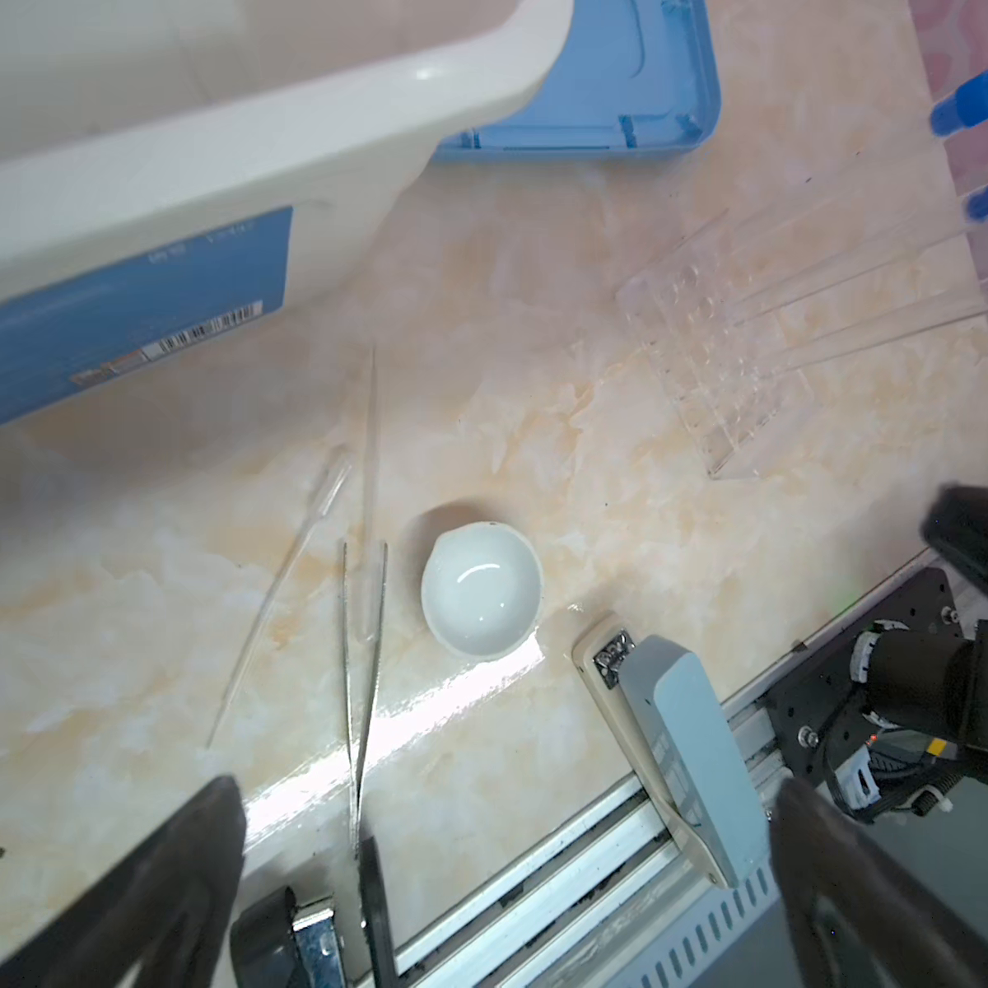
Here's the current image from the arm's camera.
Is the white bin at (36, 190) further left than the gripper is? Yes.
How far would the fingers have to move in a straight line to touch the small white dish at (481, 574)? 200mm.
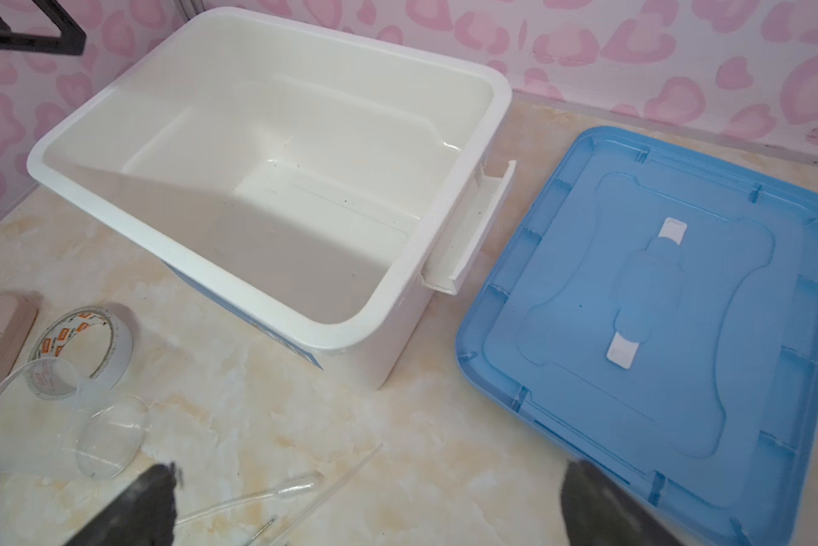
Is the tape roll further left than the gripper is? Yes.
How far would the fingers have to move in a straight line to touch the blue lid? 364mm.
